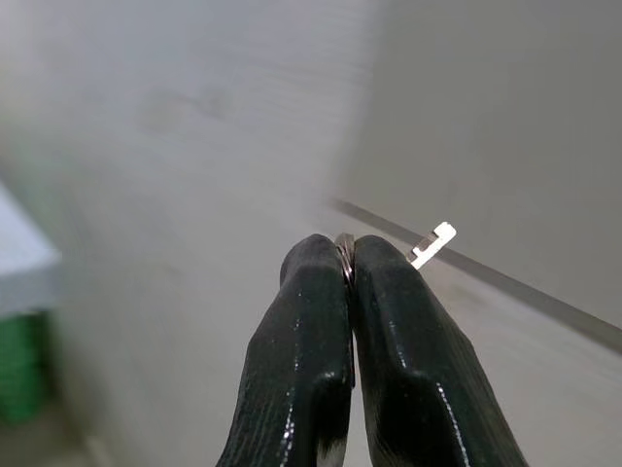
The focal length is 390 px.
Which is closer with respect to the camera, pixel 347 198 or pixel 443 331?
pixel 443 331

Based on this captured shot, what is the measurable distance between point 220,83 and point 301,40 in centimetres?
9.1

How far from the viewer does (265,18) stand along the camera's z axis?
0.258 meters

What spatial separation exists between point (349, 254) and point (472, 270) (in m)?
0.119

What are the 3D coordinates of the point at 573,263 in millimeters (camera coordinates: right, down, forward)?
(107, 12, 156)

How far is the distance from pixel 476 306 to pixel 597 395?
5.6 centimetres

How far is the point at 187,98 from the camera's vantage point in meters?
0.340

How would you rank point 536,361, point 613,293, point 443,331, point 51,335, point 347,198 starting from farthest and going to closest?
1. point 51,335
2. point 347,198
3. point 536,361
4. point 613,293
5. point 443,331

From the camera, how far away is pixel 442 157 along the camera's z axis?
7.32 inches

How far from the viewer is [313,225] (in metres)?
0.258

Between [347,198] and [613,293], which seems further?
[347,198]

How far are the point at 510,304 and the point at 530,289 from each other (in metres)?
0.011

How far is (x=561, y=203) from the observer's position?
15.5cm

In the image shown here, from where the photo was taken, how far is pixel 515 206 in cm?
16.7

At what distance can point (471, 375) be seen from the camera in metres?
0.060

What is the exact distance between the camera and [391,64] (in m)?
0.199

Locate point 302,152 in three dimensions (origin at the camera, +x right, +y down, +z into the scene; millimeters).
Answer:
(-3, -52, 254)
